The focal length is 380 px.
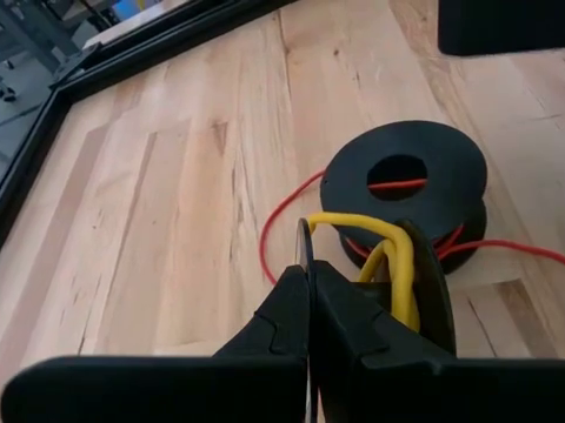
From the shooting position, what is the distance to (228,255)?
217 mm

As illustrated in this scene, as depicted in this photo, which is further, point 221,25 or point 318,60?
point 221,25

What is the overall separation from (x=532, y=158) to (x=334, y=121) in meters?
0.11

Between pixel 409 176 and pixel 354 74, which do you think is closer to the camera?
pixel 409 176

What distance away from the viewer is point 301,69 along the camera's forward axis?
296 millimetres

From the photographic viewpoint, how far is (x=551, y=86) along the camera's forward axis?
7.84 inches

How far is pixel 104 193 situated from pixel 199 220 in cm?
11.4

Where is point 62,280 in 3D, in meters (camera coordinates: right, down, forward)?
(-0.155, 0.049, 0.263)

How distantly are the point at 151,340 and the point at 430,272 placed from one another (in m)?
0.16

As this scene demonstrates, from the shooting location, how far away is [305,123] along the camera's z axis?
25.7 cm

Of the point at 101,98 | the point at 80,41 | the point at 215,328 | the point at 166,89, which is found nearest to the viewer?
the point at 215,328

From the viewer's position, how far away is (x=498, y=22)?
97 millimetres

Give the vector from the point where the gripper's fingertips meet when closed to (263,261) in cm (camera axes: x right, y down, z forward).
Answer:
(-1.8, 0.7, 9.5)

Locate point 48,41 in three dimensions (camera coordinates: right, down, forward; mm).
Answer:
(-1315, -956, 2103)

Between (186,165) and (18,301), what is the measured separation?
0.16 meters

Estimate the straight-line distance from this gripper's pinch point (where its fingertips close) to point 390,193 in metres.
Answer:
0.07

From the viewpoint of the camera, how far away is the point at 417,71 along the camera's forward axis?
0.24m

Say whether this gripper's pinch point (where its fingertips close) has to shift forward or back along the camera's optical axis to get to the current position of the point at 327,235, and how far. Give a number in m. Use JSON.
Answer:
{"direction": "forward", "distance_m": 0.090}

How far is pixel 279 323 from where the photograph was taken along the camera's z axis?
0.223 feet

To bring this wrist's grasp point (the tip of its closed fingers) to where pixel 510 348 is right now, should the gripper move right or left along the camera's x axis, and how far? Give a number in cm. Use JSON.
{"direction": "right", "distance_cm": 7.6}

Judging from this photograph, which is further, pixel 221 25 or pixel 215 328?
pixel 221 25

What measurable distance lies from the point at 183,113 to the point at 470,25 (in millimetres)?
269

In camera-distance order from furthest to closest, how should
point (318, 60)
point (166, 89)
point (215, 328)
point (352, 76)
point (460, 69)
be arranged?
point (166, 89)
point (318, 60)
point (352, 76)
point (460, 69)
point (215, 328)

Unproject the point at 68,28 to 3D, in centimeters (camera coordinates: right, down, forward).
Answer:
(-121.5, -103.9, 212.8)

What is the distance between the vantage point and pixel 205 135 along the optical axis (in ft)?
0.97

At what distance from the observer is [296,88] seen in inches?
11.21

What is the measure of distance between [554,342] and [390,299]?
3.05 inches
